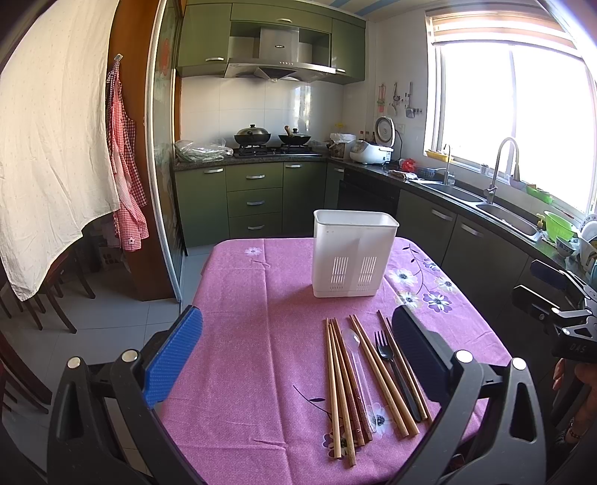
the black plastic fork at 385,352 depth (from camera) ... 31.4 centimetres.
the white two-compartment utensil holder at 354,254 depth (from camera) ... 38.6 centimetres.
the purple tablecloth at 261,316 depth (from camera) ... 38.5 centimetres.
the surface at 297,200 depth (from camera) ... 197.9 centimetres.
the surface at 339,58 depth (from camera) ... 160.7 centimetres.
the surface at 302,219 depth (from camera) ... 209.8 centimetres.
